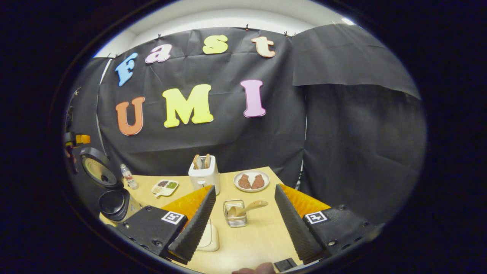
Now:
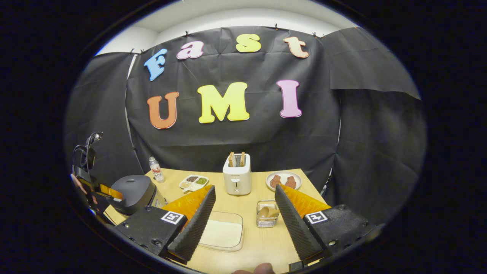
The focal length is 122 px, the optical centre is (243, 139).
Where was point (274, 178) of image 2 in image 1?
[241, 178]
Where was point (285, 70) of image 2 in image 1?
[250, 70]
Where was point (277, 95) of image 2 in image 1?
[240, 95]
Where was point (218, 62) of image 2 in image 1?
[184, 65]
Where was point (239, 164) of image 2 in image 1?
[204, 166]
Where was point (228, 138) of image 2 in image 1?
[194, 141]
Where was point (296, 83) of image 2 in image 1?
[260, 82]
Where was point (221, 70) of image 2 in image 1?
[186, 73]
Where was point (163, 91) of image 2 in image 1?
[130, 97]
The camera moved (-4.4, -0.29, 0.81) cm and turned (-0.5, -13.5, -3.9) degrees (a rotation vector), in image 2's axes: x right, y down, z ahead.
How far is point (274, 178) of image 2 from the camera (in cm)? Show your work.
Match in image 1: (241, 178)
Lens distortion: too large to triangulate
Depth ≈ 64.5 cm
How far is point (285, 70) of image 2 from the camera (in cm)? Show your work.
Match in image 1: (250, 70)
Lens distortion: too large to triangulate
Depth ≈ 76.3 cm
